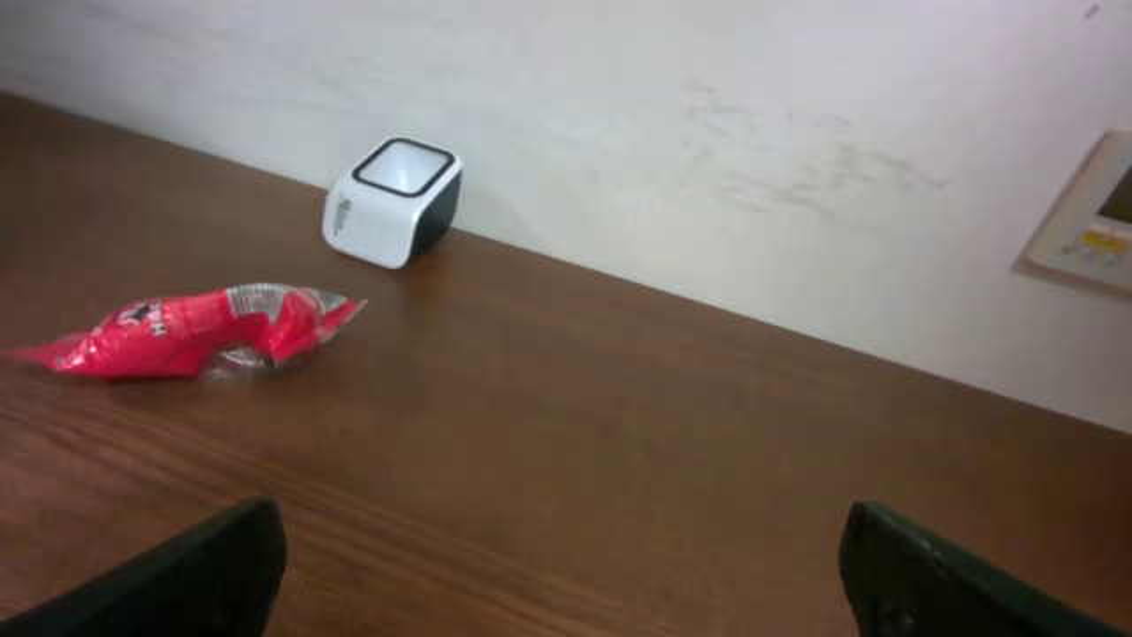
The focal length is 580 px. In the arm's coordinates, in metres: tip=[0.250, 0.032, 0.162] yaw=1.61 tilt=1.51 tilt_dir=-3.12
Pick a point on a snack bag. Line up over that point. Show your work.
Snack bag: at (244, 326)
Spot straight below the gripper: below the picture
Gap right in the picture ≈ -0.162 m
Gap up in the picture ≈ 0.224 m
Picture right, in the arm's axes = (cos(yaw), sin(yaw)) = (cos(1.61), sin(1.61)) = (-0.039, 0.999)
Picture up, in the arm's axes = (-sin(yaw), cos(yaw)) = (-0.999, -0.039)
Move = gap right × picture right + gap up × picture up = -0.162 × (-0.039, 0.999) + 0.224 × (-0.999, -0.039) = (-0.217, -0.171) m
Target = tip + move = (0.250, 0.032) + (-0.217, -0.171) = (0.033, -0.139) m
Length of the move = √((-0.217)² + (-0.171)²) = 0.276 m
Lined up before moving (within 0.02 m)? 0.276 ≥ 0.02, so no
